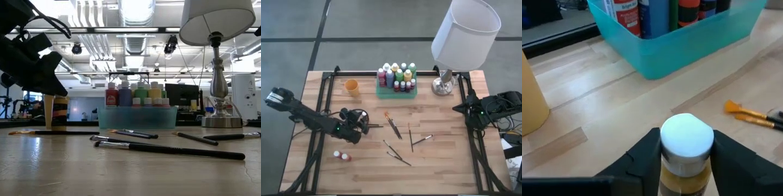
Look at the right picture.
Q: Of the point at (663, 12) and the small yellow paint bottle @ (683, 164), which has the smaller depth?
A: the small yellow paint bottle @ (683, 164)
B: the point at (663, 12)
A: A: the small yellow paint bottle @ (683, 164)
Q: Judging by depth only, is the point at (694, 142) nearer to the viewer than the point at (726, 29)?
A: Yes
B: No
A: A: Yes
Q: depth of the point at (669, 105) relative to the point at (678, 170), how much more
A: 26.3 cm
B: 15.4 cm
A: B: 15.4 cm
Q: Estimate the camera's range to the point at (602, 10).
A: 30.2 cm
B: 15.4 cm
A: A: 30.2 cm
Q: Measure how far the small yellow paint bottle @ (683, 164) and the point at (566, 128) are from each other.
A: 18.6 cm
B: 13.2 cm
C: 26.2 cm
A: A: 18.6 cm
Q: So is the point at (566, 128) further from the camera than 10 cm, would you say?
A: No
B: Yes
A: B: Yes
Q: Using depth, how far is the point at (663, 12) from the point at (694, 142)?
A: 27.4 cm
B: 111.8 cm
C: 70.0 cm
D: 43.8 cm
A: A: 27.4 cm
